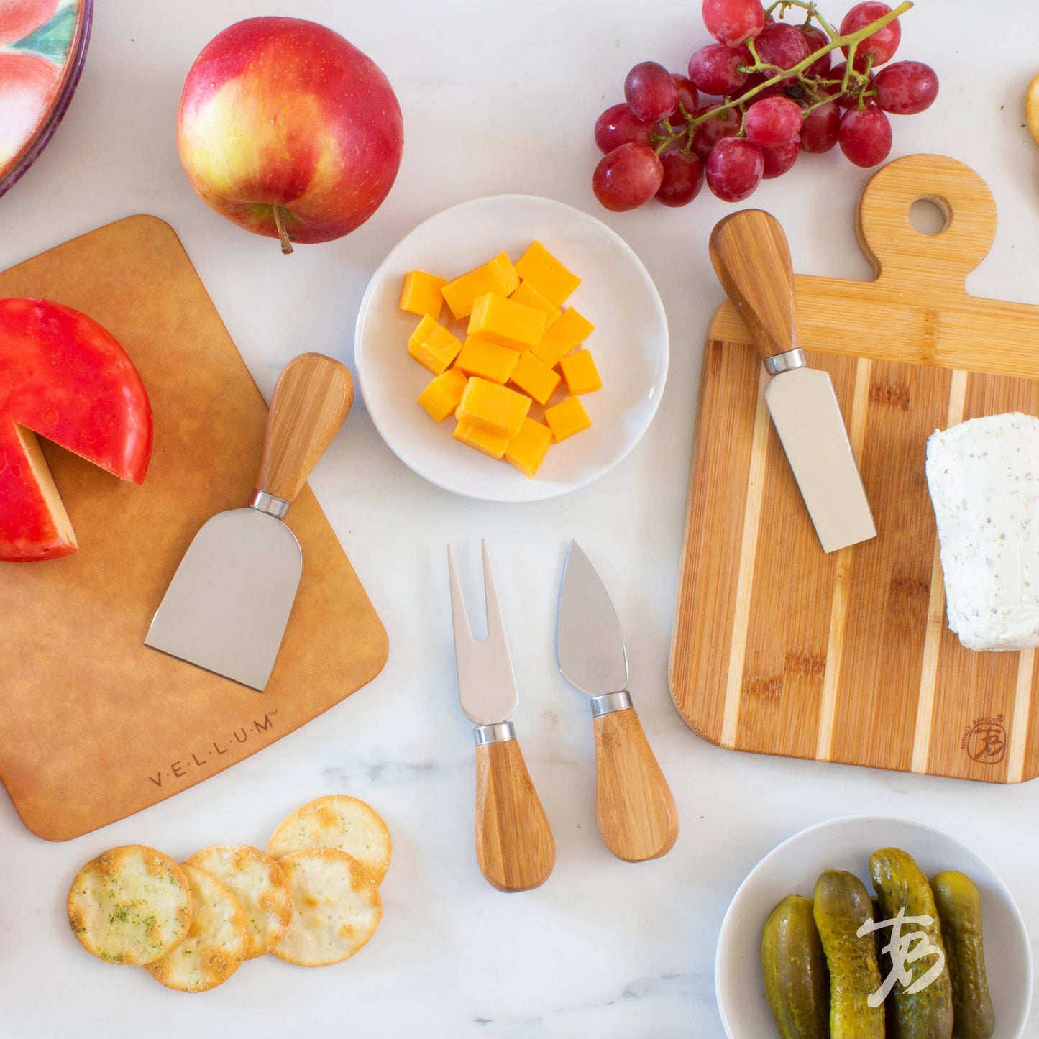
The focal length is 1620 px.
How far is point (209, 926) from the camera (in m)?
0.632
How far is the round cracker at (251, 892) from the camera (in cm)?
63.8
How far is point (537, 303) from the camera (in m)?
0.648
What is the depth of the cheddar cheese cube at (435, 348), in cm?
63.8
